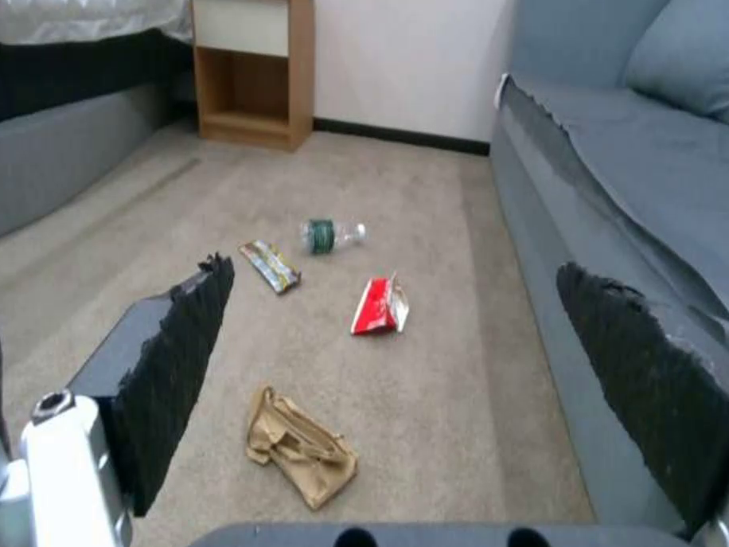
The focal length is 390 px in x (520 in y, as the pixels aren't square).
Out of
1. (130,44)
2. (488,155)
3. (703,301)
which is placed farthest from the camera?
(488,155)

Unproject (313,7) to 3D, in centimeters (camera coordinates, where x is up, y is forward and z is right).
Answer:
(83.4, 160.7, -21.5)

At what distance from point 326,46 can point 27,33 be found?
1.071m

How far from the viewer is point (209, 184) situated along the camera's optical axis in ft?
4.087

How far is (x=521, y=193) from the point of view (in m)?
1.032

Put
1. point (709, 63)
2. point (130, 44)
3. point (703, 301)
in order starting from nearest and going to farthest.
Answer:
point (703, 301) < point (709, 63) < point (130, 44)

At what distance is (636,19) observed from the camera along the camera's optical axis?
4.320 feet

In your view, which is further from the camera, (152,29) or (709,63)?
(152,29)

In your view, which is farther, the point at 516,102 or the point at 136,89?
the point at 136,89

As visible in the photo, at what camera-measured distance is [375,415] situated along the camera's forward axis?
2.018 feet

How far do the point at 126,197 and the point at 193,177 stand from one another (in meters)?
0.218

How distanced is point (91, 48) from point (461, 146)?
139.7 centimetres

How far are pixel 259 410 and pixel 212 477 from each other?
0.086 m

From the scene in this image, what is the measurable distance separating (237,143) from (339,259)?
2.804 feet

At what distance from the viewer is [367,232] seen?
108.5 cm

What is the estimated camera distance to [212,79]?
1608 millimetres

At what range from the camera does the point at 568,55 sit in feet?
4.552

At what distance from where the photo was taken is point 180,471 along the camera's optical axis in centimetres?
51.3

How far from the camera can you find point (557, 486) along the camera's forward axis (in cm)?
55.0

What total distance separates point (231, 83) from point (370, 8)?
67.5cm

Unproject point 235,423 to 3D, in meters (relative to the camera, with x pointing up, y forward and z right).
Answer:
(-0.168, 0.578, -0.193)

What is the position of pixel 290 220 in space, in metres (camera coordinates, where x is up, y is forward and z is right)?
(0.115, 1.104, -0.212)
